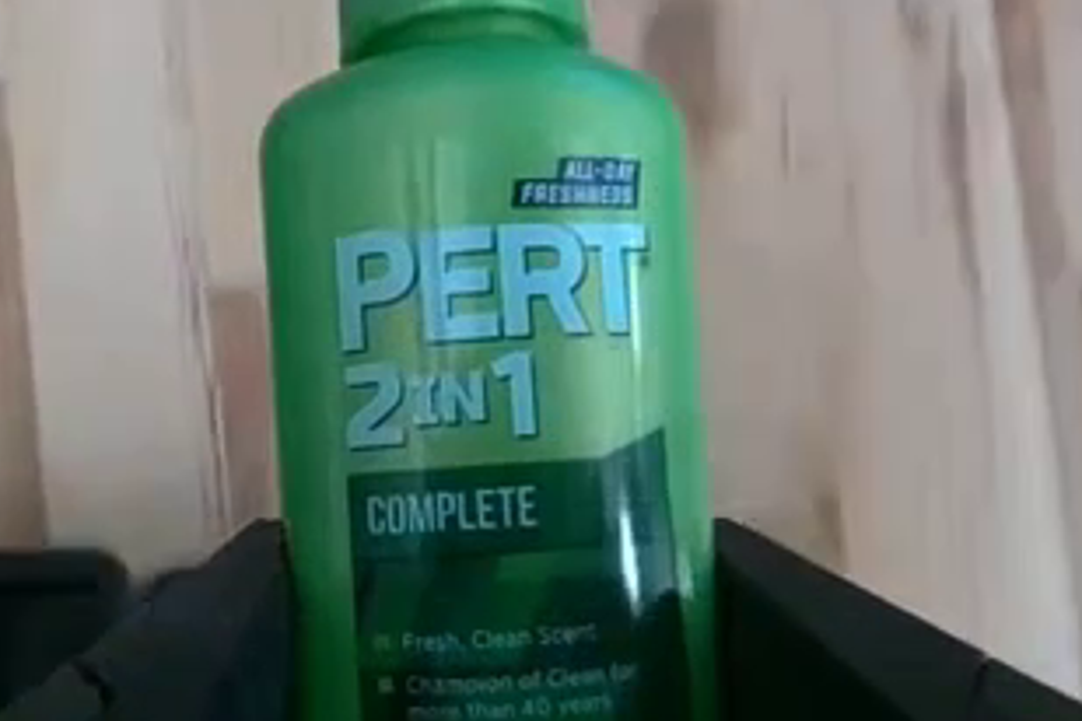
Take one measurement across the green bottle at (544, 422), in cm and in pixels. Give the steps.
Actual span ≈ 3.3 cm
Endpoints: (281, 433), (697, 416)
Span in pixels = √((697 - 281)² + (433 - 416)²) = 416 px
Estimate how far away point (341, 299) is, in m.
0.089
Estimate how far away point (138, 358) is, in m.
0.259
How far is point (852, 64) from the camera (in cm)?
24.3
